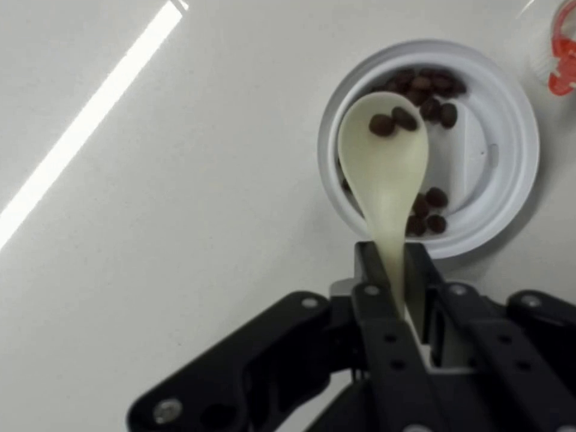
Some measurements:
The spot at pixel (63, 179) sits 0.220m from the camera.
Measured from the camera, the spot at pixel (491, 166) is 0.196m away.
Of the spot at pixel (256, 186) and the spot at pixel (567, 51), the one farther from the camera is the spot at pixel (256, 186).
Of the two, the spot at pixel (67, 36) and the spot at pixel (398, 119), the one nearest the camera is the spot at pixel (398, 119).
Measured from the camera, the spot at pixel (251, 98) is 0.209m away.
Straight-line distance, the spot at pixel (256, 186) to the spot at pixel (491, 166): 0.109m.
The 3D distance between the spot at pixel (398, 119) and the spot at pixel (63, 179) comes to 0.161m.
